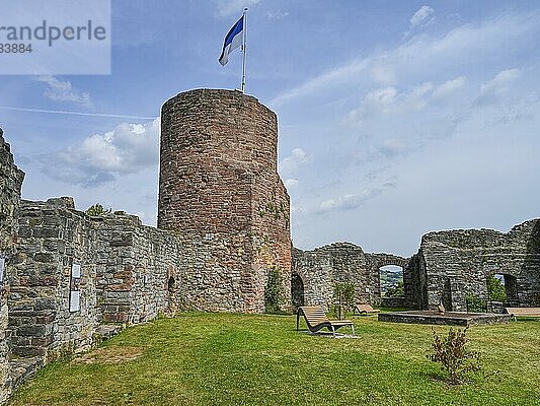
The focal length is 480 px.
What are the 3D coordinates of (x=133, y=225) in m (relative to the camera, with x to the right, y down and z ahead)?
(-3.53, 0.59, 12.45)

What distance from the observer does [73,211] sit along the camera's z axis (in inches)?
356

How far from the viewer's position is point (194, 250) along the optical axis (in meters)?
18.0

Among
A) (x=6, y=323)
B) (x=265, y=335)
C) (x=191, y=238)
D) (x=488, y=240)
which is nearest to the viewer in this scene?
(x=6, y=323)

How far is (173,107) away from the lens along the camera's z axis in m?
19.1

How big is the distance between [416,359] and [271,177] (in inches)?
475

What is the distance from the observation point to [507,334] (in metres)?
12.4

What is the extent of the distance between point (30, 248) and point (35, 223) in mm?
396

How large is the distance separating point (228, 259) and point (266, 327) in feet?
17.1

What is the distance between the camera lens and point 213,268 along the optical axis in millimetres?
17891

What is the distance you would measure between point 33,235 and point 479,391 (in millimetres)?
6944

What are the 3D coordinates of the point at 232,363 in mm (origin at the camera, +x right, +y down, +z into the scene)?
(-613, 2623, 7902)

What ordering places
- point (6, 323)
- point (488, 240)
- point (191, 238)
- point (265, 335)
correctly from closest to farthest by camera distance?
1. point (6, 323)
2. point (265, 335)
3. point (191, 238)
4. point (488, 240)

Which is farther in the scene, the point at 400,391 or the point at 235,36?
the point at 235,36

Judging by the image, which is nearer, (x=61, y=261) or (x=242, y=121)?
(x=61, y=261)

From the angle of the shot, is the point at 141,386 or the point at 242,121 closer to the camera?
the point at 141,386

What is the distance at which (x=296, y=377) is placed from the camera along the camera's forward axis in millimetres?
7054

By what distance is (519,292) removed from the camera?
2136 cm

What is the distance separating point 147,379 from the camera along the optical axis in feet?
23.0

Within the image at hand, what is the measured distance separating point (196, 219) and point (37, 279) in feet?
34.6

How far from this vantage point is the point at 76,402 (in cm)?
586

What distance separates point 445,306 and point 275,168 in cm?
952

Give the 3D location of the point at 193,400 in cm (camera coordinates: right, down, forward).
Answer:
(-95, 243, 597)
